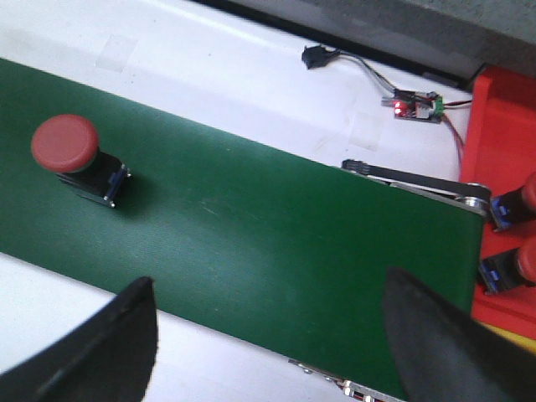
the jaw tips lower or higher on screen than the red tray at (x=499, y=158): lower
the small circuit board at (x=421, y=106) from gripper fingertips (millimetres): 366
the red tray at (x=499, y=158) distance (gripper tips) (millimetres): 380
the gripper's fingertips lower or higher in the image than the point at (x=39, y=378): higher
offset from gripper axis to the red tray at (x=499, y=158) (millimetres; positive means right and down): (227, 43)
